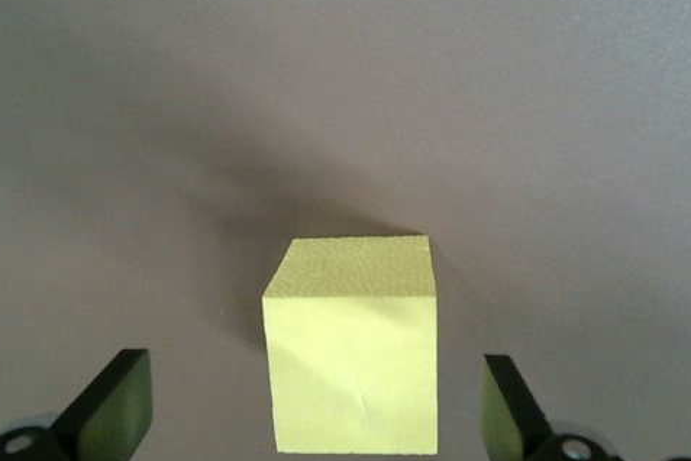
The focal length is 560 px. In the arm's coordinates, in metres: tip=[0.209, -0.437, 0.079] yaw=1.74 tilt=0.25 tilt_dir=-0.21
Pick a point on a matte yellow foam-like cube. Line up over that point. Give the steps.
Matte yellow foam-like cube: pixel (349, 302)
Where the gripper would land: (330, 324)
Gap right in the picture ≈ 0.006 m
Gap up in the picture ≈ 0.008 m
Picture right, in the arm's axes = (cos(yaw), sin(yaw)) = (cos(1.74), sin(1.74)) = (-0.168, 0.986)
Picture up, in the arm's axes = (-sin(yaw), cos(yaw)) = (-0.986, -0.168)
Move = gap right × picture right + gap up × picture up = 0.006 × (-0.168, 0.986) + 0.008 × (-0.986, -0.168) = (-0.009, 0.005) m
Target = tip + move = (0.209, -0.437) + (-0.009, 0.005) = (0.200, -0.432) m
Length of the move = √((-0.009)² + 0.005²) = 0.010 m
Lined up before moving (within 0.02 m)? 0.010 < 0.02, so yes
